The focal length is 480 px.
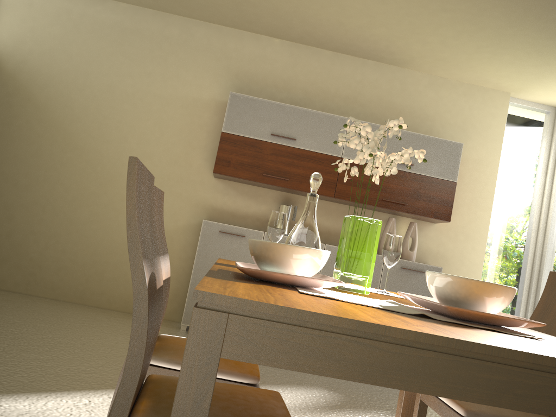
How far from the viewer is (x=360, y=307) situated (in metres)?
1.08

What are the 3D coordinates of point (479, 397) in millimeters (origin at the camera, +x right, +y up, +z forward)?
(346, -325, 828)

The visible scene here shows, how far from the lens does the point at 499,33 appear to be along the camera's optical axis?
402 centimetres

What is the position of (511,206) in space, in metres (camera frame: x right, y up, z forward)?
(2.51, 0.02, 5.18)

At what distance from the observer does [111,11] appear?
480cm

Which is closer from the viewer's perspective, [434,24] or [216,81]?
[434,24]

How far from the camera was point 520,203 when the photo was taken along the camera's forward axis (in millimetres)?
5192

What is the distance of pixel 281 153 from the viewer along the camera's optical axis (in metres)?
4.52

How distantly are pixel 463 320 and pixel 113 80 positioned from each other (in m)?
4.39

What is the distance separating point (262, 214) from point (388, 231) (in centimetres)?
125

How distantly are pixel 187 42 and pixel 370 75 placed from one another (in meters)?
1.90

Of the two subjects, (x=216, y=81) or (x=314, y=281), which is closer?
(x=314, y=281)

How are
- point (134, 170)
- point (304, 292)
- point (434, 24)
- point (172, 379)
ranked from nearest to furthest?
point (134, 170), point (304, 292), point (172, 379), point (434, 24)

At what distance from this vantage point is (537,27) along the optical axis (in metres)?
3.81

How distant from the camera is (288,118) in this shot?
14.9 feet

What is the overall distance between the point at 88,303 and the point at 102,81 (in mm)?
2172

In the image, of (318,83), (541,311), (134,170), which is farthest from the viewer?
(318,83)

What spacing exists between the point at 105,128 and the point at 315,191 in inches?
134

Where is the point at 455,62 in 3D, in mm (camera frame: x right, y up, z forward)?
(1734, 1422, 4695)

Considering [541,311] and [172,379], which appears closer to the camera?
[172,379]

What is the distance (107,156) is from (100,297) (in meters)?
1.37

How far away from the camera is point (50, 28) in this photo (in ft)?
15.5

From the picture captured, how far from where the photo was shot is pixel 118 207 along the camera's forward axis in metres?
4.68
